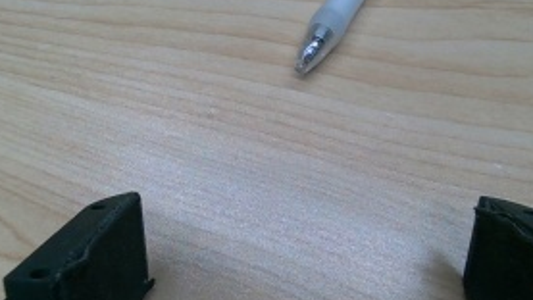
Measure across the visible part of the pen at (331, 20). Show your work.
True span ≈ 1.0 cm
Opposite edges: (317, 12), (345, 29)
Span in the image = √((345 − 317)² + (29 − 12)²) = 33 px
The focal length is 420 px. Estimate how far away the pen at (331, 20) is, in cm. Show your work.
Depth = focal length × true span ÷ span in the image = 420 × 1.0 ÷ 33 = 12.7 cm
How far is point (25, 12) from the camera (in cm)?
14.6
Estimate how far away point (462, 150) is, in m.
0.12
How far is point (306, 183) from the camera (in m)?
0.11
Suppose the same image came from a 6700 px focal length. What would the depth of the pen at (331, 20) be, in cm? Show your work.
Depth = focal length × true span ÷ span in the image = 6700 × 1.0 ÷ 33 = 203.0 cm
